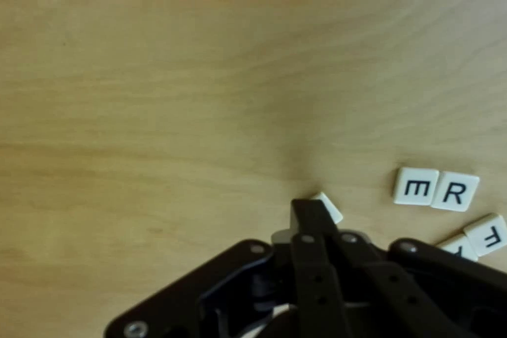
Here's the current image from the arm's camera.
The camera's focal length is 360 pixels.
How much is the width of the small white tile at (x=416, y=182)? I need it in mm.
19 millimetres
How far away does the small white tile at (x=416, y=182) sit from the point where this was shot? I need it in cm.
17.5 centimetres
